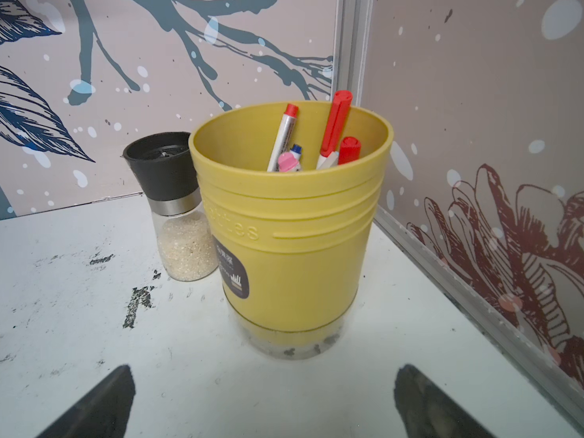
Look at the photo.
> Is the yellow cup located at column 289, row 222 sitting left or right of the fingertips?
Right
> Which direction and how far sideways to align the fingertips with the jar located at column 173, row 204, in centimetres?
Left by 7.7 centimetres
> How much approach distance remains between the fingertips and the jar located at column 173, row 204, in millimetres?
154 millimetres
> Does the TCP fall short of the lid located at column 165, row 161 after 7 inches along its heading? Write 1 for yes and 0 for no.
0
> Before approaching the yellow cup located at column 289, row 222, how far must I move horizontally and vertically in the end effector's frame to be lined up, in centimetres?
Right by 1.3 centimetres, then up by 3.2 centimetres
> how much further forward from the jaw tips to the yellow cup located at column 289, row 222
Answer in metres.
0.051 metres
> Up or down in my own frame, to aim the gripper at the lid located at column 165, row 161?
Up
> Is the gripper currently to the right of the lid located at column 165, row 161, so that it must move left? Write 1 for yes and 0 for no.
1
